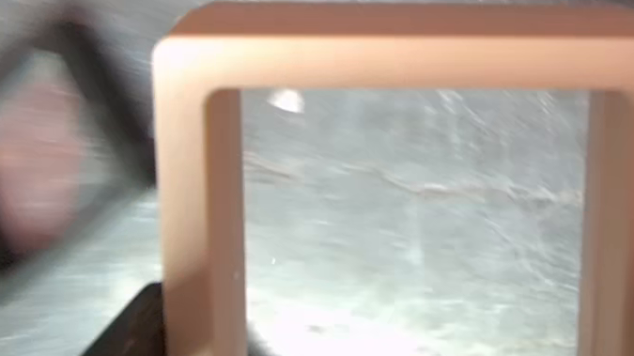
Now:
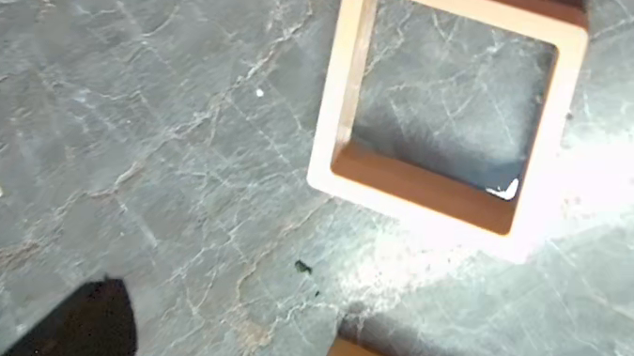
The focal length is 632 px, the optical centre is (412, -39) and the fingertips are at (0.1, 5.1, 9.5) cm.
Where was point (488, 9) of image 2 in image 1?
out of view
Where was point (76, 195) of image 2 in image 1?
[372, 167]
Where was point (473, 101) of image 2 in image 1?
out of view
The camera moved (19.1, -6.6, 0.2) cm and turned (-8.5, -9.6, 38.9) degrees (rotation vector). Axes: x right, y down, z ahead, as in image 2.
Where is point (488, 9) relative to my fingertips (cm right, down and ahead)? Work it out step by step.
Match in image 1: out of view, so can't triangulate
Estimated depth ≈ 17.4 cm
Right of the camera = (x - centre x) × depth / focal length = (488 - 412) × 17.4 / 632 = 2.1 cm
Down from the camera = (y - centre y) × depth / focal length = (9 - (-39)) × 17.4 / 632 = 1.3 cm
Offset = (right, down, depth) - fingertips = (2.1, 1.3, 17.4) - (0.1, 5.1, 9.5) = (2.0, -3.8, 7.9) cm
If I closed now, would that point be between the fingertips? no
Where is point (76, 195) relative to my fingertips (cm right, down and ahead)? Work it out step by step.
Match in image 1: (372, 167)
Lens distortion: small
Corrected for the turn = (372, 167) rotated by (8.5, 9.6, -38.9) degrees = (576, 22)
Parallax in x = 576 - 76 = 500 px
Pixels from centre = 576 - 412 = 164 px
Depth = (focal length × move right - pixels from centre × move ahead) / parallax = (632 × 19.1 - 164 × 0.2) / 500 = (12071.2 - 32.8) / 500 = 12038.4 / 500 = 24.1 cm
Right of the camera ≈ -12.8 cm
Down from the camera ≈ 8.4 cm
Offset = (right, down, depth) - fingertips = (-12.8, 8.4, 24.1) - (0.1, 5.1, 9.5) = (-12.9, 3.3, 14.6) cm
If I closed now, would that point be between the fingertips? no
